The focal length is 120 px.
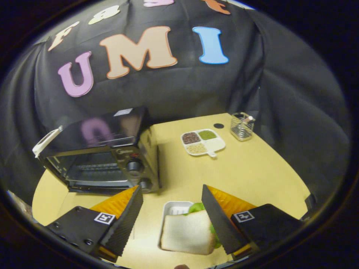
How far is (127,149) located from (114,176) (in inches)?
8.45

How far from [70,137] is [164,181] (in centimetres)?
32.0

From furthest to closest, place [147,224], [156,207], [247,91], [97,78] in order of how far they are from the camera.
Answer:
[247,91] → [97,78] → [156,207] → [147,224]

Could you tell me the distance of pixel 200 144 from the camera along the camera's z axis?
0.467m

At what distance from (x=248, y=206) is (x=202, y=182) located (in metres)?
0.266

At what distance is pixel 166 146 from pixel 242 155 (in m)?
0.303

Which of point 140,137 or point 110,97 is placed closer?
point 140,137

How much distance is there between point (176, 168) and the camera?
0.384 metres

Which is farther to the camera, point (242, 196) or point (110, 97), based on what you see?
point (110, 97)

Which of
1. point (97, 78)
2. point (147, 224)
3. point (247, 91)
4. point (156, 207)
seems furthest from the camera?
point (247, 91)

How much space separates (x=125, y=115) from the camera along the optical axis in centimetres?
32.4

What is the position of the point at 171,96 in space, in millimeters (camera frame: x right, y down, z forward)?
(-41, -245, 658)

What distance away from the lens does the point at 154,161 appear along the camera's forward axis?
0.294 meters

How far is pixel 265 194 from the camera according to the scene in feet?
0.837

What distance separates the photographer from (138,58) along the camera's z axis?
491mm

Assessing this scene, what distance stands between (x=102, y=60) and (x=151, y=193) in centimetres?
75.0

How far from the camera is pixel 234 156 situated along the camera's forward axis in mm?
406

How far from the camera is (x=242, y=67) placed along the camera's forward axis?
0.579m

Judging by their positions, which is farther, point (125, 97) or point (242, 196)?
point (125, 97)

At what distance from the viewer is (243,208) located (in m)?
0.076

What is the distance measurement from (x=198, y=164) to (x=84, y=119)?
1.466ft

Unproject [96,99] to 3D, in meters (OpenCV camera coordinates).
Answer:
(-0.484, -0.247, 0.576)

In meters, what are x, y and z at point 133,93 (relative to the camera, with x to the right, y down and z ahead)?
(-0.251, -0.264, 0.613)
